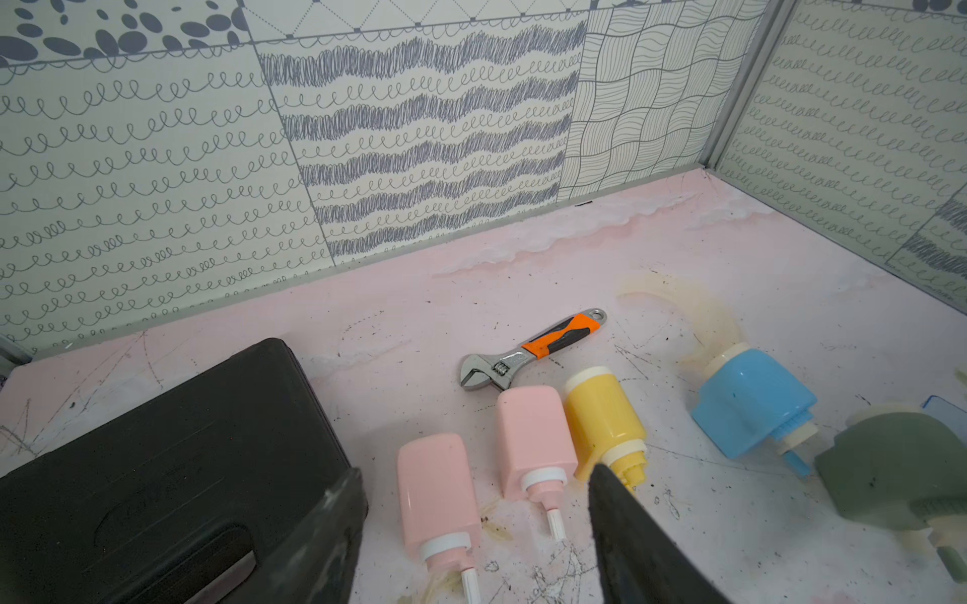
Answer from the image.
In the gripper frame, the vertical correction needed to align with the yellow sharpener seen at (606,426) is 117 mm down.
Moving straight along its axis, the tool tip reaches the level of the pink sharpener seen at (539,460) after 108 mm.
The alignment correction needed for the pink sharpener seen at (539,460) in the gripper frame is 46 mm to the right and 128 mm down.
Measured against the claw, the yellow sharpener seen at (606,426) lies right.
